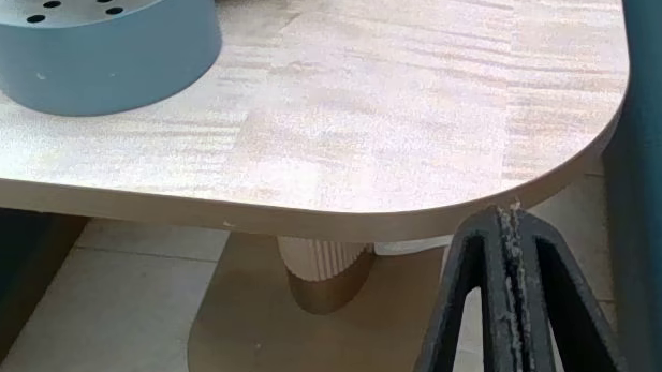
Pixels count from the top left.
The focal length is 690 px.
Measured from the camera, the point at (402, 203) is 0.32 meters away.
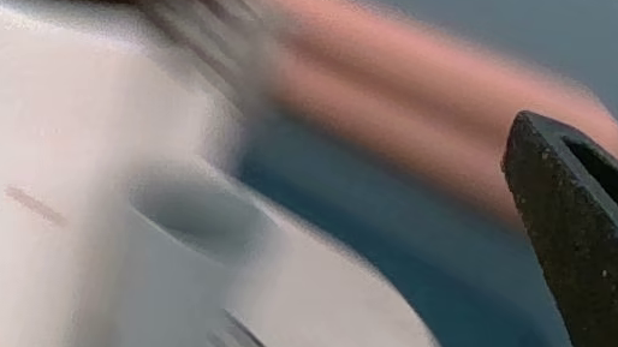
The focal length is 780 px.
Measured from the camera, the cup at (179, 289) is 0.37 meters away.
